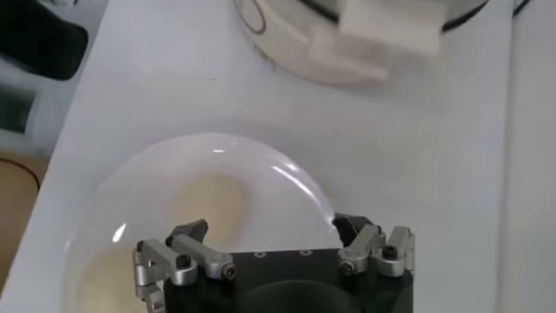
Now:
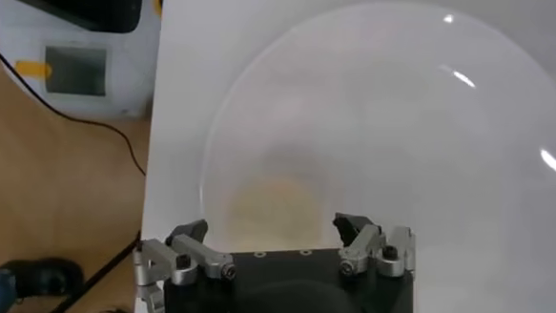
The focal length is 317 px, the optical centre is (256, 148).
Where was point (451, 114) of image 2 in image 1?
[271, 216]
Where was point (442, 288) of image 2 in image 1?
out of view
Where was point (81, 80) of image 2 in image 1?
[2, 115]
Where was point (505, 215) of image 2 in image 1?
hidden
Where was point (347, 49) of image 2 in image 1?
[202, 159]
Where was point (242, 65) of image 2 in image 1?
[125, 156]
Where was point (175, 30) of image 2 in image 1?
[77, 120]
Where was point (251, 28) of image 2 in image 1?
[138, 129]
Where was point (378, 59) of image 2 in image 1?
[224, 170]
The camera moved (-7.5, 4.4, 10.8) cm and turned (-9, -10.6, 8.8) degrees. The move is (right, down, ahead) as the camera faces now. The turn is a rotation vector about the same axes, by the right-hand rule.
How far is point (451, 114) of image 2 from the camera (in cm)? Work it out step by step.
Match in image 1: (271, 216)
Lens distortion: small
Corrected for the turn = (271, 216) rotated by (9, 10.6, -8.8) degrees = (337, 159)
Disparity in x = 337 - 451 = -114 px
Pixels from centre = 337 - 256 = 81 px
Depth = (focal length * move right - pixels from centre * move ahead) / disparity = (317 * (-7.5) - 81 * 10.8) / (-114) = (-2377.5 - 874.8) / (-114) = -3252.3 / (-114) = 28.5 cm
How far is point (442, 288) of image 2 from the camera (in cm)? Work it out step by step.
Match in image 1: out of view, so can't triangulate
Estimated depth ≈ 27.7 cm
